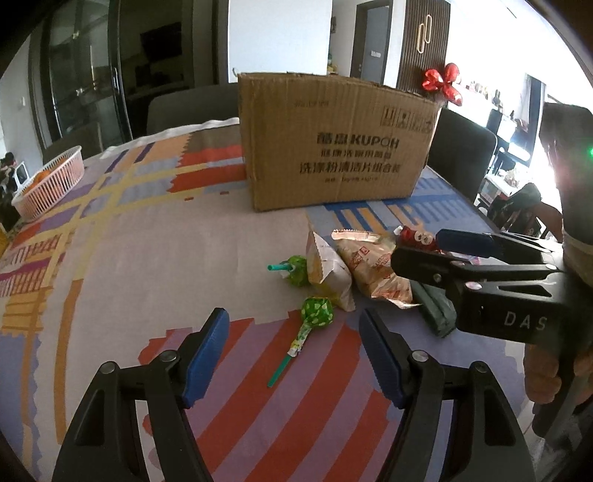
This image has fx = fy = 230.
the surface at (291,400) z distance from camera (millimetres) = 131
distant one of the surface at (119,136), the surface at (176,118) = surface at (119,136)
depth reading for the surface at (143,101) (millimetres) = 2145
the surface at (222,104) distance to camera (millimetres) = 624
